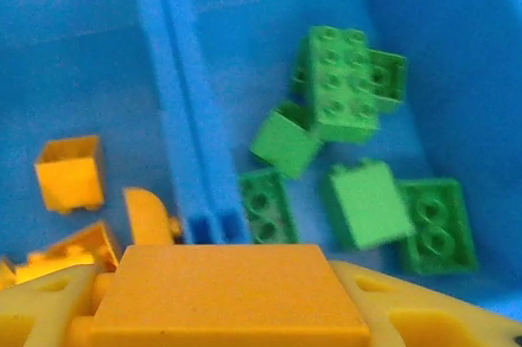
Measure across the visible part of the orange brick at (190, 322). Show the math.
Real span ≈ 3.8 cm
Edges: (91, 322), (364, 322)
Span in pixels = 364 - 91 = 273 px
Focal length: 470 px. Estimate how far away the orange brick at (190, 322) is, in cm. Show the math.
Distance = focal length × real span / span in pixels = 470 × 3.8 / 273 = 6.5 cm
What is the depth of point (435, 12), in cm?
24.6
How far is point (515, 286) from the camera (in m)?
0.22
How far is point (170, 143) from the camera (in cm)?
17.1
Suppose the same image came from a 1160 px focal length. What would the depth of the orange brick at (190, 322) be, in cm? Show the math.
Distance = focal length × real span / span in pixels = 1160 × 3.8 / 273 = 16.1 cm
